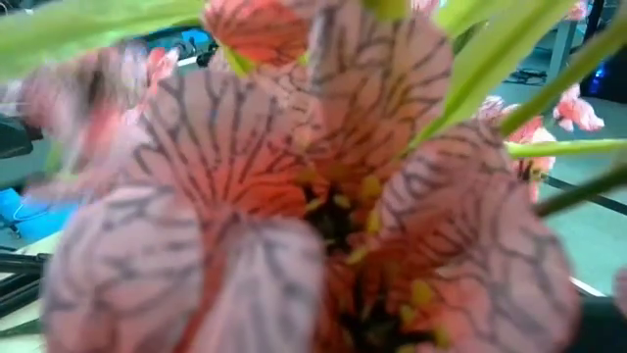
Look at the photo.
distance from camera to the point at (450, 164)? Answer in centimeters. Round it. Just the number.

7

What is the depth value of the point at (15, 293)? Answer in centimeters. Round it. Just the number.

50

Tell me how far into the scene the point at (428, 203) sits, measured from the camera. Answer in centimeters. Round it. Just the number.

7

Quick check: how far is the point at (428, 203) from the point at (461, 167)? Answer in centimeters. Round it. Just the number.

1

